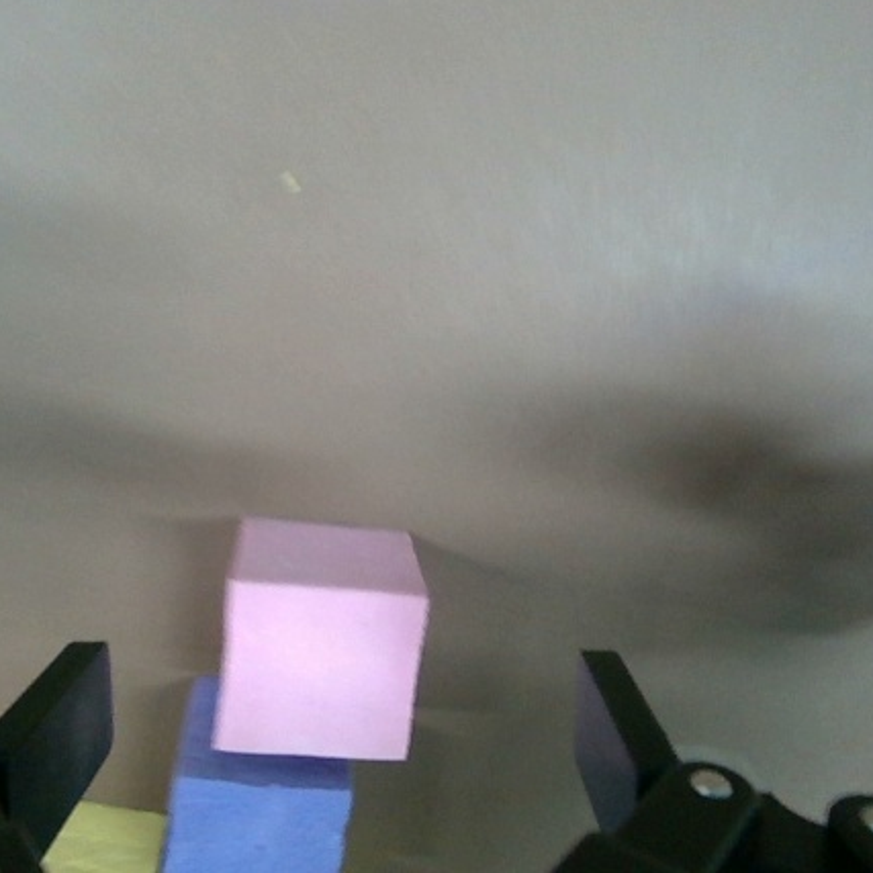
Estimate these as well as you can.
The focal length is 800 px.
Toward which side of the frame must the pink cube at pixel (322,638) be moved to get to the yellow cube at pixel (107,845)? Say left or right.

Left

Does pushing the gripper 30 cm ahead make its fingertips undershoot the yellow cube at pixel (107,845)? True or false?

False

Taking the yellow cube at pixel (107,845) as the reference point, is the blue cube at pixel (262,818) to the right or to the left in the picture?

Right

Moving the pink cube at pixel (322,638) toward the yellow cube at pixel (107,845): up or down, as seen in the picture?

Down

